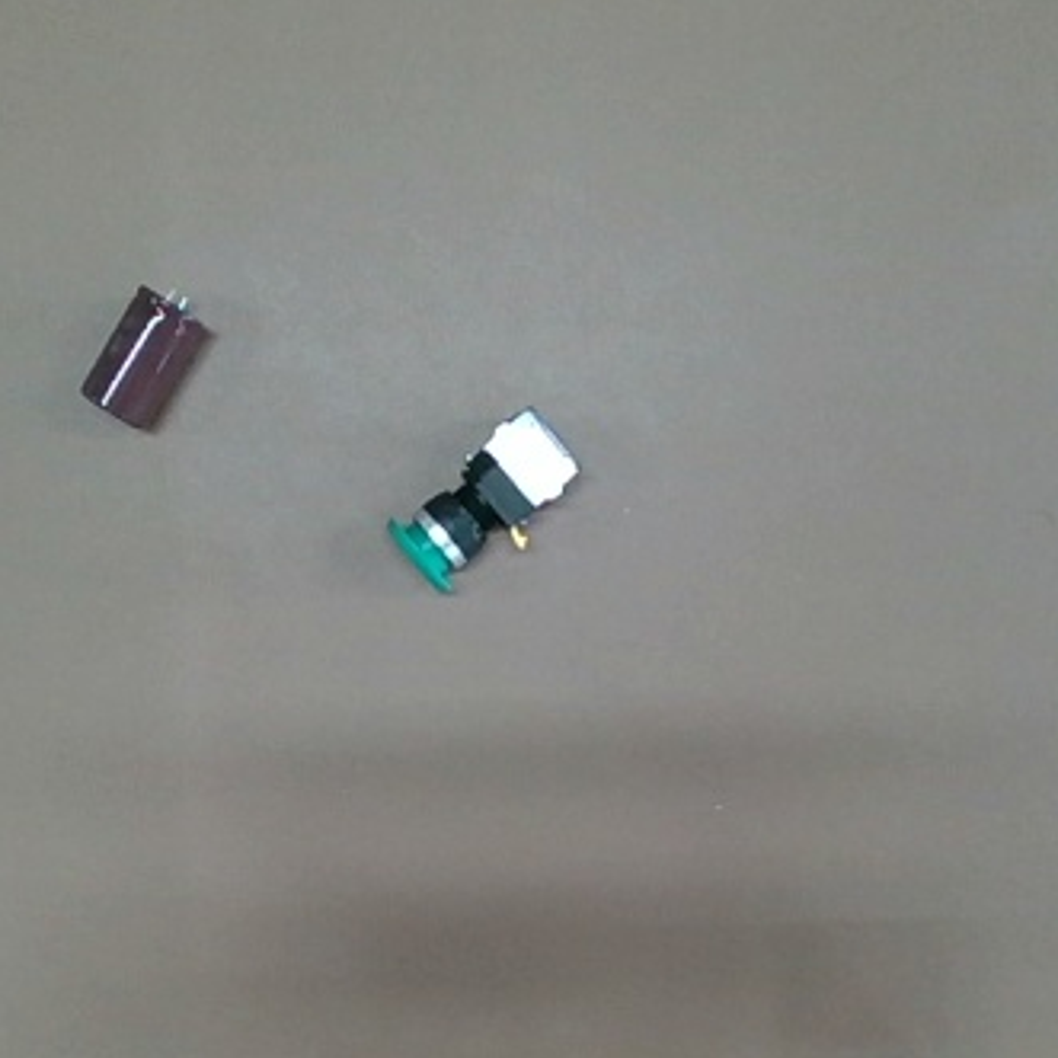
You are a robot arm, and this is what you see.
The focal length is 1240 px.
Seen from the camera, which direction should I sweep my arm to get from the green-capped button located at 484,500 over to the purple cylinder located at 145,359: left or right?
Answer:
Left
Suppose something hits the purple cylinder located at 145,359 on the side opposite the green-capped button located at 484,500. Does the purple cylinder located at 145,359 move left or right in the image?
Answer:
Right
